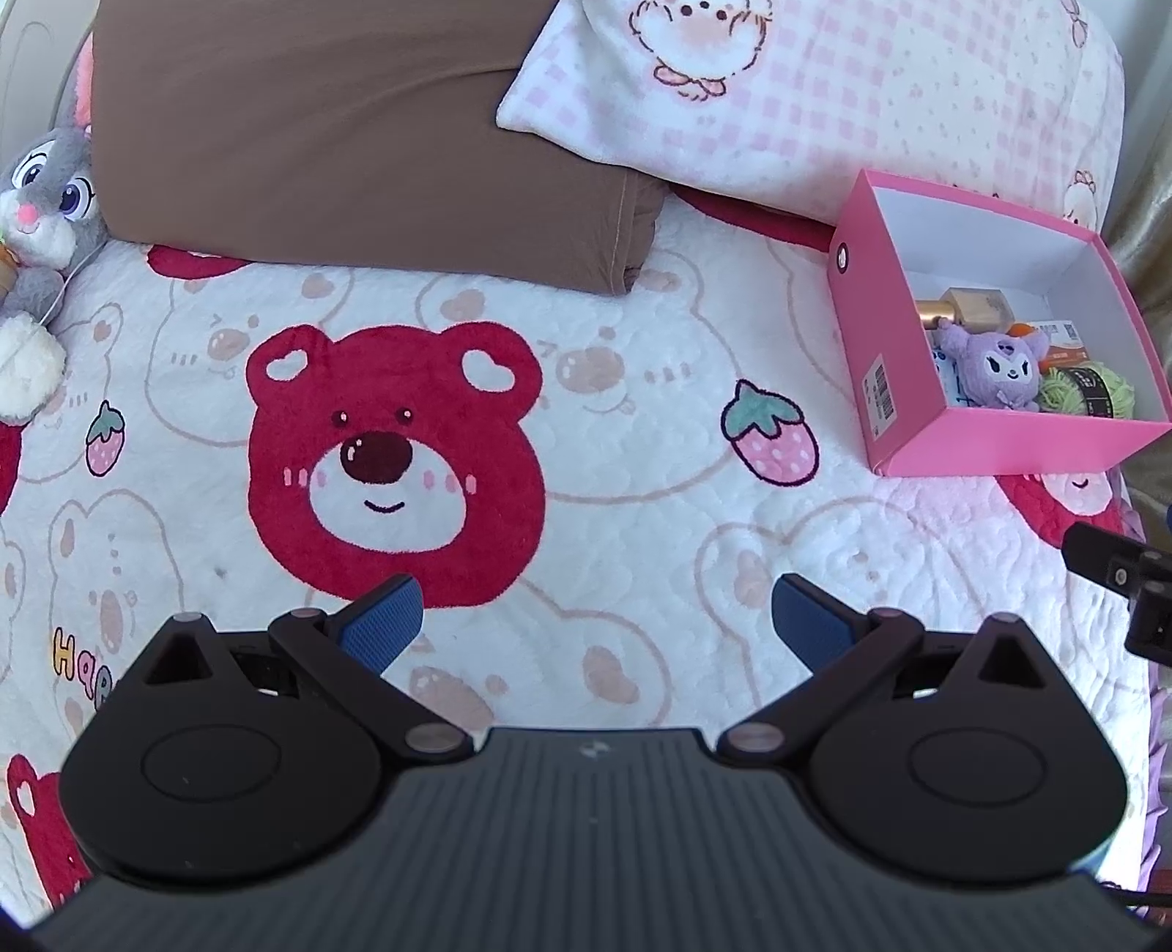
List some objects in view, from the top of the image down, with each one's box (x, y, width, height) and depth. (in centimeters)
- brown pillow: [92, 0, 574, 294]; 34.6 cm
- white patterned pillow: [497, 0, 627, 229]; 32.1 cm
- pink box: [828, 171, 344, 306]; 39.0 cm
- purple plush toy: [936, 320, 114, 92]; 32.2 cm

